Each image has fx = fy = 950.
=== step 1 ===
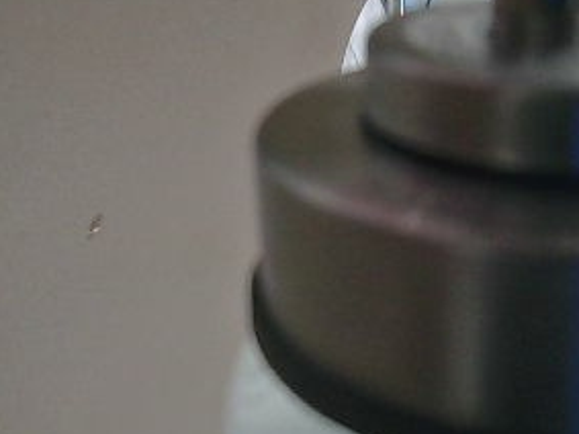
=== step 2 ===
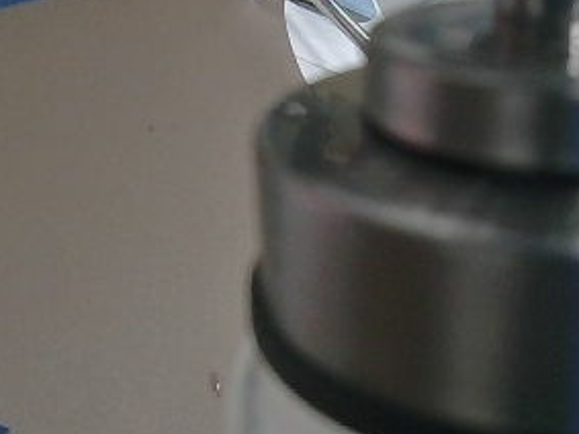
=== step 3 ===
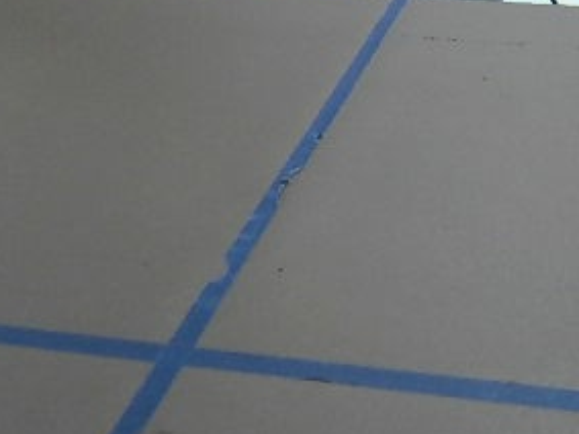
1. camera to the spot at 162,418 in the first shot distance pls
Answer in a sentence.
Looking through the camera, the spot at 162,418 in the first shot is about 52.8 cm away.
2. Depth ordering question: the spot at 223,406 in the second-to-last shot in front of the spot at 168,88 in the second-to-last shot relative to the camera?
Yes.
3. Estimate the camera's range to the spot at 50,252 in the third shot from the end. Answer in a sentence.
Relative to the camera, the spot at 50,252 in the third shot from the end sits at a depth of 37.2 cm.
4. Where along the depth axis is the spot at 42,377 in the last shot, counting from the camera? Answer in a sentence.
The depth of the spot at 42,377 in the last shot is 33.6 cm.
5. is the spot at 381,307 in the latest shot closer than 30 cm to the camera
No.
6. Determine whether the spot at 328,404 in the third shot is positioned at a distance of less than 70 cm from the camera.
Yes.
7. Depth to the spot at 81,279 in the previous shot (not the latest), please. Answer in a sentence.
The camera sees the spot at 81,279 in the previous shot (not the latest) at a depth of 36.7 cm.
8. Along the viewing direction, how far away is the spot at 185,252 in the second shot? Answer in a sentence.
The estimated depth of the spot at 185,252 in the second shot from the camera is 43.6 cm.
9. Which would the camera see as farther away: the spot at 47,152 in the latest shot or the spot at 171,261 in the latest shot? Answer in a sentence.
Seen from the camera, of the spot at 47,152 in the latest shot and the spot at 171,261 in the latest shot the further one is the spot at 47,152 in the latest shot.
